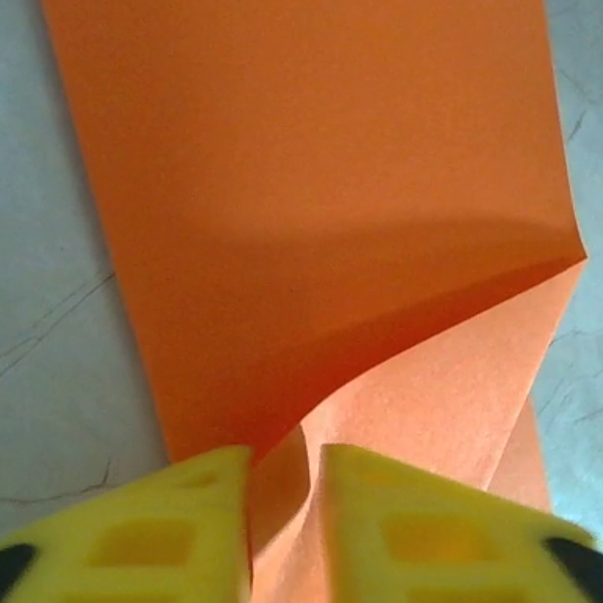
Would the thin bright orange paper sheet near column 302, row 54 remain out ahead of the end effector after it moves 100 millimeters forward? no
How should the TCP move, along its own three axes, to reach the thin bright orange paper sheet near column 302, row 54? right by 3 millimeters, then up by 54 millimeters, then forward by 50 millimeters
